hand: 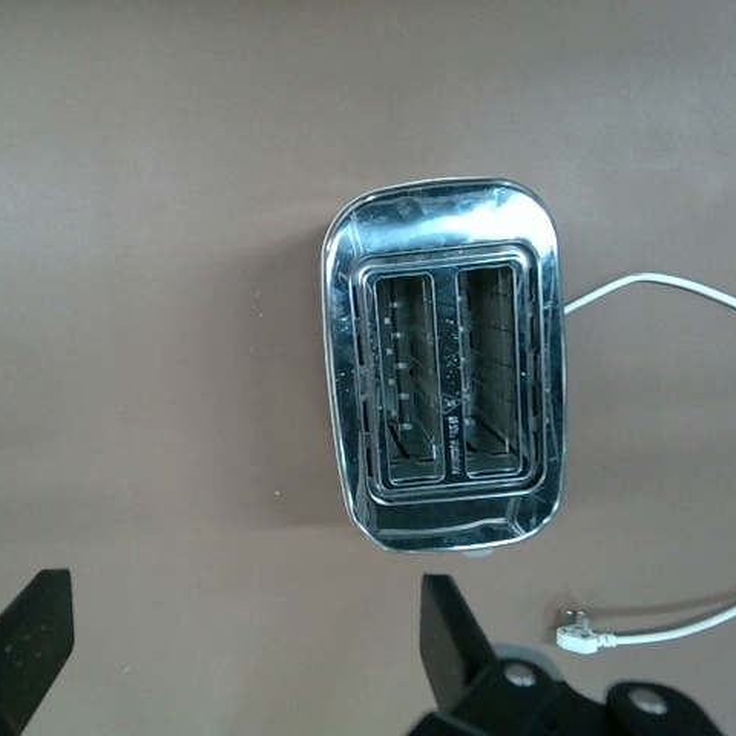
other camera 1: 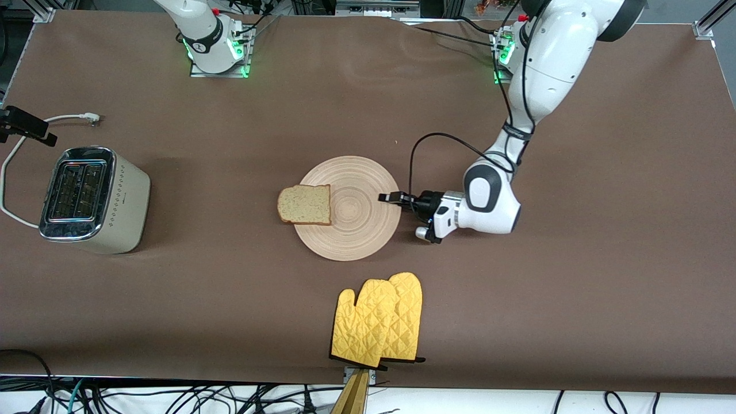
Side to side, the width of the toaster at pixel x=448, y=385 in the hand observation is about 6.0 inches.
